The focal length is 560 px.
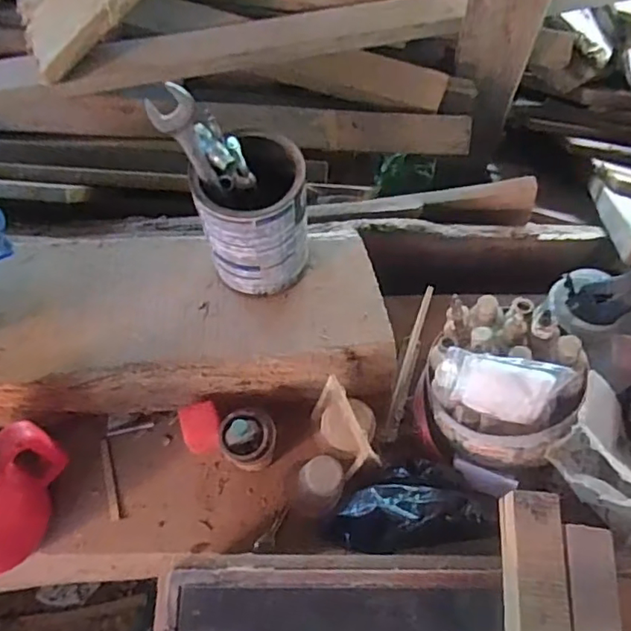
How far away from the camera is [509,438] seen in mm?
654

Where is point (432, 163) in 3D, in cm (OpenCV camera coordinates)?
(33.4, -43.4, 159.7)

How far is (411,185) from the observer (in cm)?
163.0

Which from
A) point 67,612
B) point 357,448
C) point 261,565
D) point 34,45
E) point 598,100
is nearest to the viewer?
point 261,565

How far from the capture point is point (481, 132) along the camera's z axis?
4.650ft

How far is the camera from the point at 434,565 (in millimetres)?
580

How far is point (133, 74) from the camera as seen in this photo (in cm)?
110.6

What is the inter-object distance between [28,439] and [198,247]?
31.4 cm

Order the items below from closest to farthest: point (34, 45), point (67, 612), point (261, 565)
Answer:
point (261, 565), point (34, 45), point (67, 612)

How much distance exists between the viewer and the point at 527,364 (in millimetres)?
640

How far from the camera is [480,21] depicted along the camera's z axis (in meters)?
1.153

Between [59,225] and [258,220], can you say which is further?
[59,225]

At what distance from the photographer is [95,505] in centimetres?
73.7

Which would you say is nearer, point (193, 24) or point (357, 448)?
point (357, 448)

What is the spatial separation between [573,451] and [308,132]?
78.8cm

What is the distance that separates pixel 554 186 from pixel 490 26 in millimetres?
600

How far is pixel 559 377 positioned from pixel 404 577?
278 mm

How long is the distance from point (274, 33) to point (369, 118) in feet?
0.865

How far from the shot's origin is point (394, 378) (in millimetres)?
768

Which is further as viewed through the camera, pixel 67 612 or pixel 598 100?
pixel 598 100

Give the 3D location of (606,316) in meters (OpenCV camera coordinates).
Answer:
(0.379, 0.002, 0.732)

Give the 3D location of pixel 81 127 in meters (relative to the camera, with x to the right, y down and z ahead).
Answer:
(-0.480, -0.387, 1.142)

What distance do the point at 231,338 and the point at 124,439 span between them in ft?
0.748
